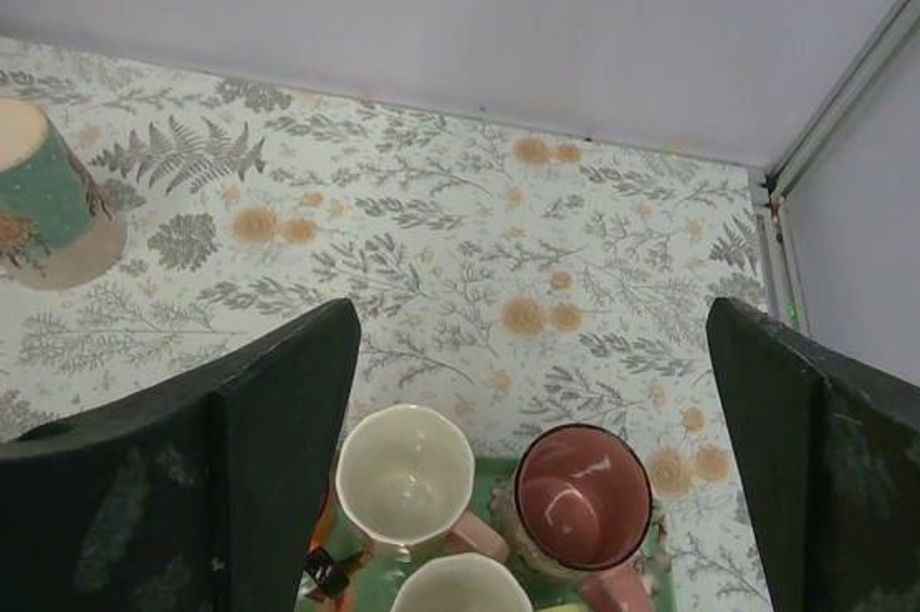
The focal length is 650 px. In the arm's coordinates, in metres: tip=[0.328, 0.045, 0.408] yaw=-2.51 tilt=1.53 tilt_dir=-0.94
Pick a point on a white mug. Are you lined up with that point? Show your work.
White mug: at (469, 589)
Going straight down, the gripper lands at: (460, 564)
Offset right in the picture ≈ 0.007 m
Offset up in the picture ≈ -0.009 m
Picture right, in the arm's axes = (cos(yaw), sin(yaw)) = (cos(-2.51), sin(-2.51)) = (-0.807, -0.590)
Picture up, in the arm's axes = (-sin(yaw), cos(yaw)) = (0.590, -0.807)
Move = offset right × picture right + offset up × picture up = 0.007 × (-0.807, -0.590) + (-0.009) × (0.590, -0.807) = (-0.011, 0.003) m
New position = tip + move = (0.328, 0.045) + (-0.011, 0.003) = (0.317, 0.048) m
Distance to move = √((-0.011)² + 0.003²) = 0.011 m
Lined up (within 0.02 m)? 0.011 < 0.02, so yes
